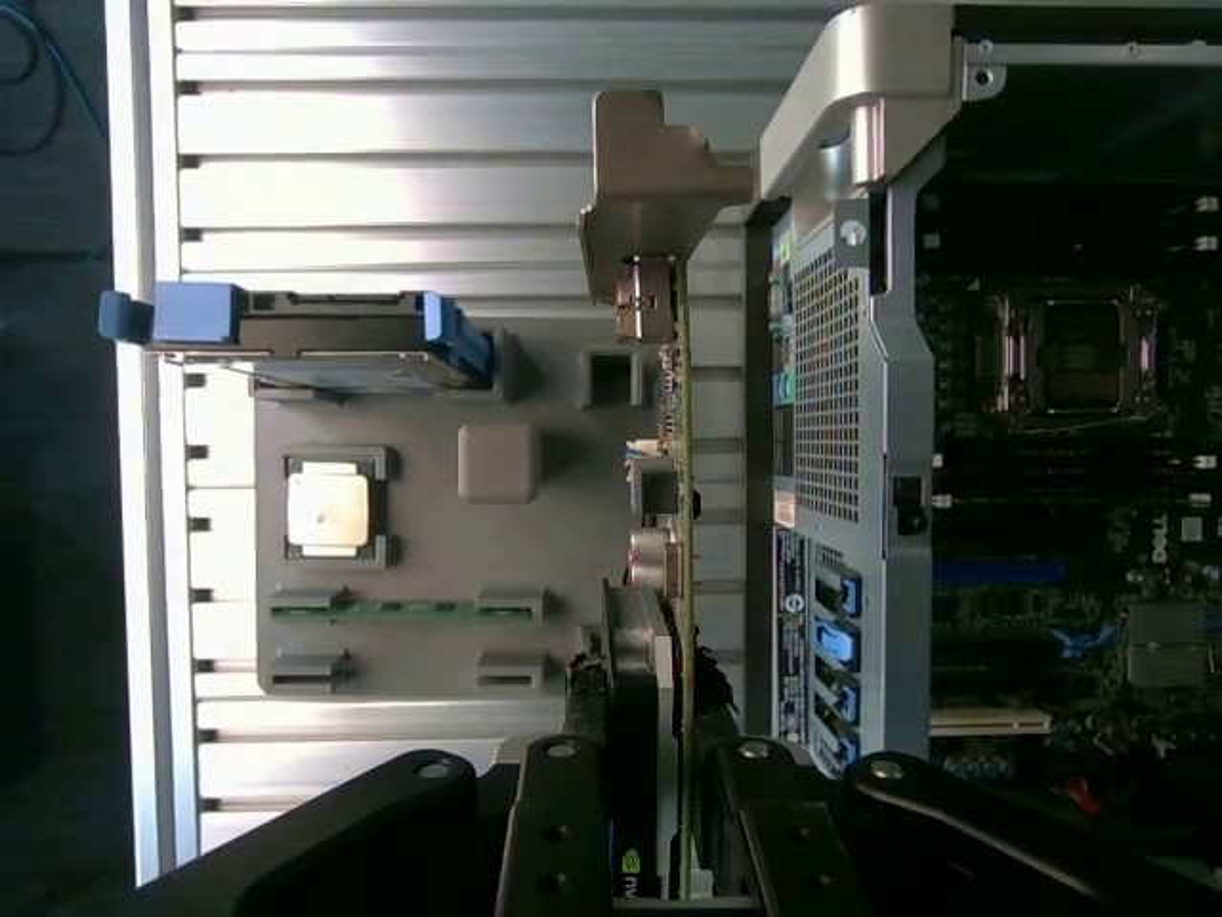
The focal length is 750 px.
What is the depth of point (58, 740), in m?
1.319
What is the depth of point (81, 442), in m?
1.309
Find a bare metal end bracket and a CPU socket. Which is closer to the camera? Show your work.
Bare metal end bracket: at (663, 186), depth ≈ 12.3 cm
CPU socket: at (1075, 362), depth ≈ 40.2 cm
Comparison: 12.3 < 40.2
Closer to the camera: bare metal end bracket
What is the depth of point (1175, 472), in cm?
40.6
